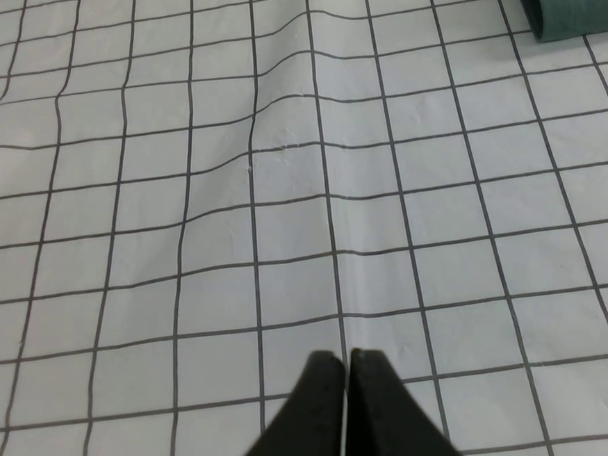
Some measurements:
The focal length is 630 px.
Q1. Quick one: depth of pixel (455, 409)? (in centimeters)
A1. Approximately 31 cm.

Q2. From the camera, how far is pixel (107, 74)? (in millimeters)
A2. Approximately 473 mm.

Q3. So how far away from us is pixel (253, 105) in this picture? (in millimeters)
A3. Approximately 437 mm.

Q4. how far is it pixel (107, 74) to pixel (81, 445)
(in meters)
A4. Approximately 0.27 m.

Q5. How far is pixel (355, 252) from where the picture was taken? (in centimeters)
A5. Approximately 36 cm.

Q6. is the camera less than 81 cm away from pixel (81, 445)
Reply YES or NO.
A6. YES.

